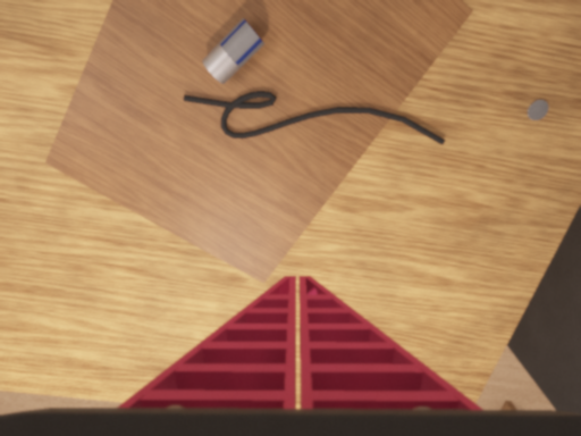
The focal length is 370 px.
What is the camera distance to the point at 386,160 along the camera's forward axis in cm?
37.0

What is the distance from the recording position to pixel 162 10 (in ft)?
1.023

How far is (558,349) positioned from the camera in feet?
2.118

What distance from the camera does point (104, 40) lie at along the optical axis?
0.320m

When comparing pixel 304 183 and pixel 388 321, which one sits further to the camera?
pixel 388 321

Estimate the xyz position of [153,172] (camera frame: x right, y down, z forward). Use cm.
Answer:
(-13.8, -4.7, 37.0)

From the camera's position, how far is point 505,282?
433mm

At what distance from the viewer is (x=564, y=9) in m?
0.317

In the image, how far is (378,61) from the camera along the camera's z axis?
33.1 cm

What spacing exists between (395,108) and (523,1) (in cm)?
13.4

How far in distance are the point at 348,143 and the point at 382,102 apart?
4.9cm

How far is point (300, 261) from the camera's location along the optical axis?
417 mm

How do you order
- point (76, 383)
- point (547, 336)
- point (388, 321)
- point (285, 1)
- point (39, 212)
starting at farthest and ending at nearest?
point (547, 336), point (76, 383), point (388, 321), point (39, 212), point (285, 1)

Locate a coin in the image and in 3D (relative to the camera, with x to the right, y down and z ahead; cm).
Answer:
(537, 109), at (23.6, -10.3, 34.9)

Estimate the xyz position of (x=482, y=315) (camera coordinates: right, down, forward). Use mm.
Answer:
(238, 120, 453)

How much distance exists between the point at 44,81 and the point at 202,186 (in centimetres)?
16.8

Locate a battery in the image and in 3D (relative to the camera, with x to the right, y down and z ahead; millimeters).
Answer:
[233,51], at (-47, -137, 302)

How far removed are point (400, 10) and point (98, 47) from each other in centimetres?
26.5

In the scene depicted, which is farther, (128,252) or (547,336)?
(547,336)
